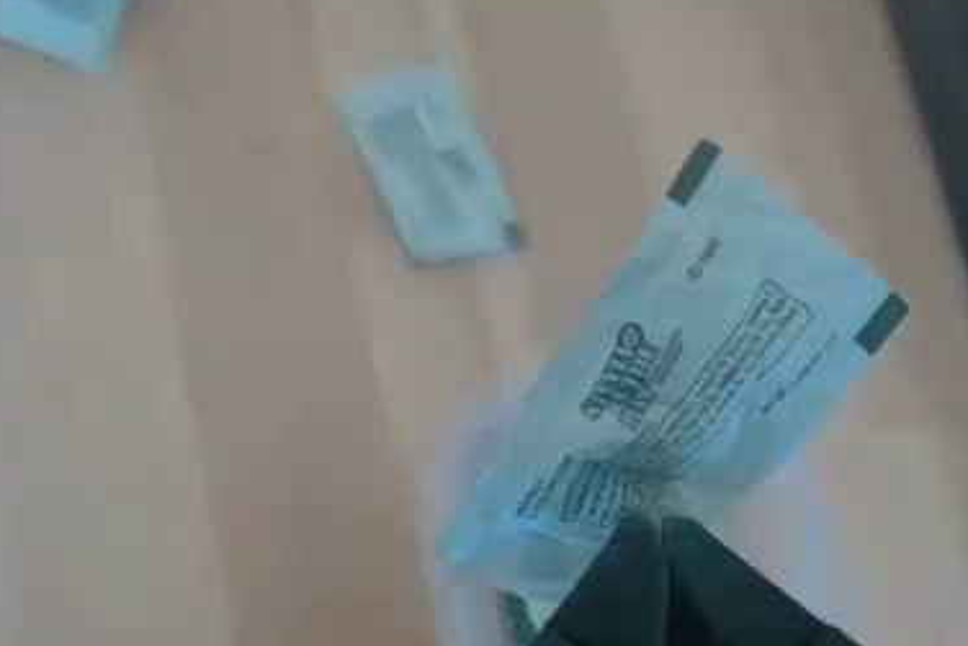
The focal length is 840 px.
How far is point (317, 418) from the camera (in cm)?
21.6
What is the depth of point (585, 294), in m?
0.236
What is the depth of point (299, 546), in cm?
21.0
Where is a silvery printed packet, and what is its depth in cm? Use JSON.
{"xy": [418, 137], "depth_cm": 23.1}
